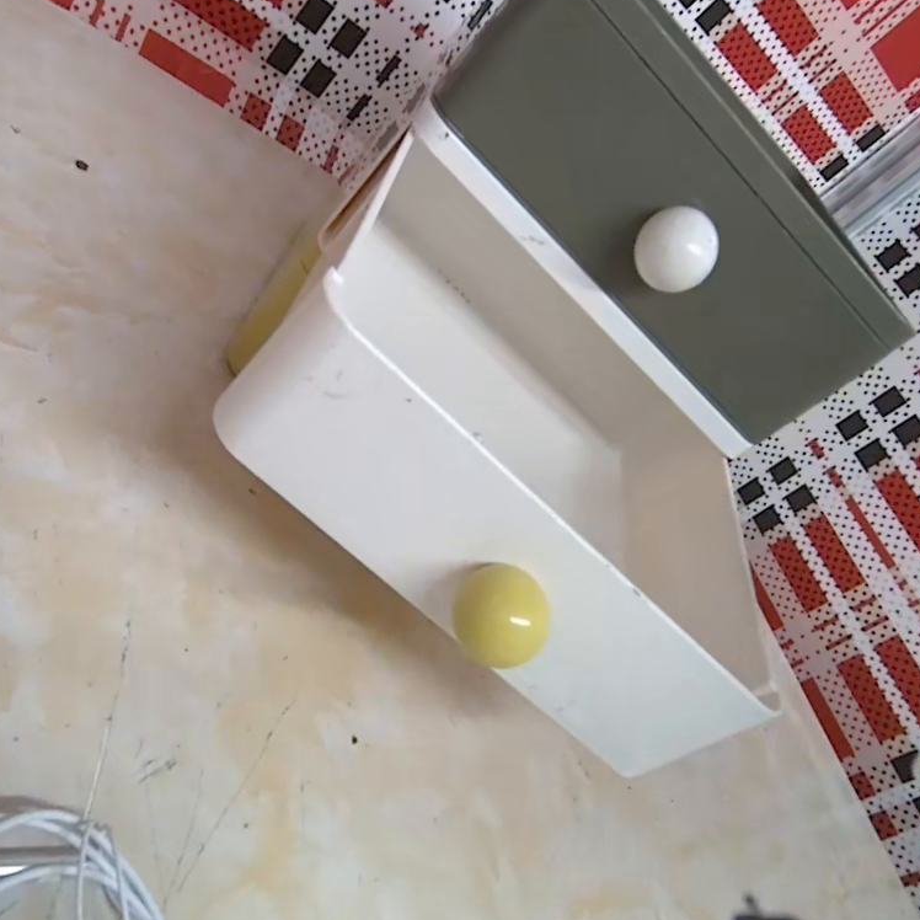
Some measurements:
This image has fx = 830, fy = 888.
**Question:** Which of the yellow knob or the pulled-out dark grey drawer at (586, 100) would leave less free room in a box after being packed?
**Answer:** The pulled-out dark grey drawer

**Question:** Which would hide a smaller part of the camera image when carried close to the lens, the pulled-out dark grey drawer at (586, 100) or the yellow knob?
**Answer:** The yellow knob

